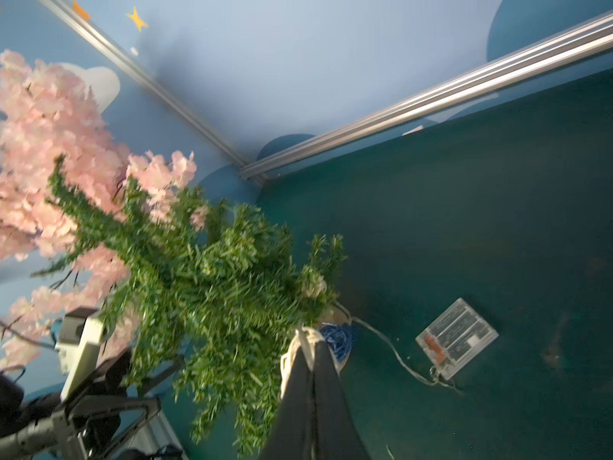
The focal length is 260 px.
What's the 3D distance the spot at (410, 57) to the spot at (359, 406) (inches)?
About 21.4 in
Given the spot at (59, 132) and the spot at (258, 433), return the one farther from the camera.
The spot at (59, 132)
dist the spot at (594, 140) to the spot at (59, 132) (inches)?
About 32.4 in
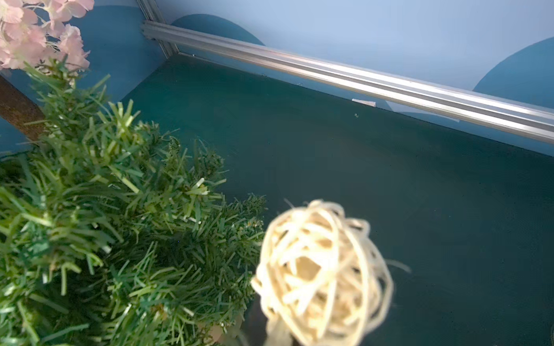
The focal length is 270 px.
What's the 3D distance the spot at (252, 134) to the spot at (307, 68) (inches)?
About 6.5 in
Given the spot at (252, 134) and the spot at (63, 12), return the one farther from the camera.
The spot at (252, 134)
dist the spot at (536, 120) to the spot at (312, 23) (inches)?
About 14.4 in
